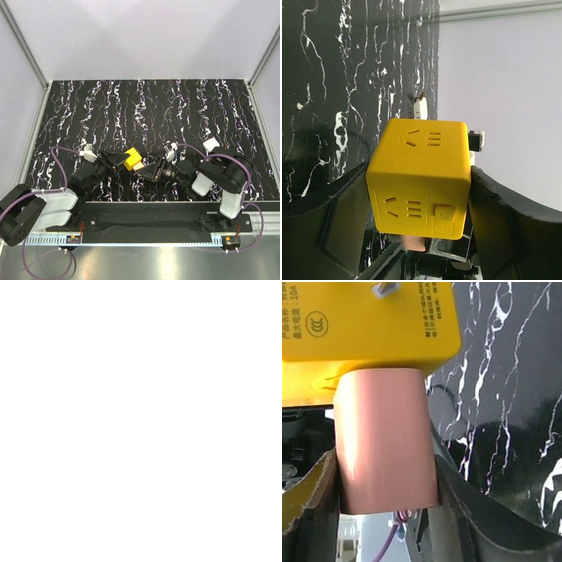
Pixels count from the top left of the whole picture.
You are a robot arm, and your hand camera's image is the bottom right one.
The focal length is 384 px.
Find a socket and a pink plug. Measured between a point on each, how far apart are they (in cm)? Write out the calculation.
Socket: at (352, 283), depth ≈ 11.3 cm
Pink plug: at (385, 439), depth ≈ 11.6 cm
Offset across the image ≈ 4.7 cm
Depth offset = 11.6 - 11.3 = 0.3 cm
Distance = sqrt(offset across the image^2 + depth offset^2) = sqrt(4.7^2 + 0.3^2) = 4.7 cm
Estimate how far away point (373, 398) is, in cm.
11.8
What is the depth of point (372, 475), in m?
0.112
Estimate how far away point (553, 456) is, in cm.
19.0
